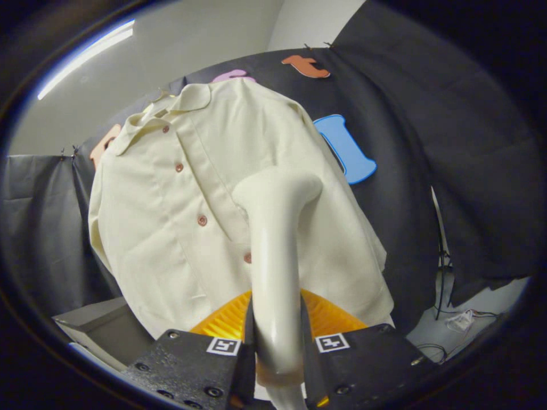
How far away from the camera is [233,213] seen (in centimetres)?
23.5

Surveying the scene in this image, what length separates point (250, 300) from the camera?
4.55 inches

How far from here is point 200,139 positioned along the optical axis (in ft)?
0.872

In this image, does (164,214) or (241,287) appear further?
(164,214)

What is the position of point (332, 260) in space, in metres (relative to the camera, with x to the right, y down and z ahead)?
(0.073, 0.078, 0.214)

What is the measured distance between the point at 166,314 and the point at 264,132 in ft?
1.149

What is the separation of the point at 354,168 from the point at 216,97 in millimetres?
528

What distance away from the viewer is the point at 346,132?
0.643 metres

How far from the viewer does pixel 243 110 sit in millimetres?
277

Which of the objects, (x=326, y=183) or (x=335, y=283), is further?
(x=326, y=183)

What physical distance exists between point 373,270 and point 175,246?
26.4 centimetres

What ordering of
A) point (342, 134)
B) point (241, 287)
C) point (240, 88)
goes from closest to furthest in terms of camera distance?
point (241, 287), point (240, 88), point (342, 134)

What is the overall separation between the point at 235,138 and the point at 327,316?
0.276 m

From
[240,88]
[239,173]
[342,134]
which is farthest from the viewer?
[342,134]

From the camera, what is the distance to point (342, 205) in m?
0.226

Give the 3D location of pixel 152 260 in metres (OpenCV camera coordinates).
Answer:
(-0.177, 0.090, 0.220)

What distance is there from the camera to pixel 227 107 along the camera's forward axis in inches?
11.14

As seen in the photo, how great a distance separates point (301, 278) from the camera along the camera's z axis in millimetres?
213

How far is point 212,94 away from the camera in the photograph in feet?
0.958

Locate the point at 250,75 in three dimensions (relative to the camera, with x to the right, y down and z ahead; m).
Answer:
(-0.111, -0.703, 0.670)

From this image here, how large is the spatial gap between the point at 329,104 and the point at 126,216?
31.86 inches

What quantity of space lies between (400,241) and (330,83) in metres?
0.842
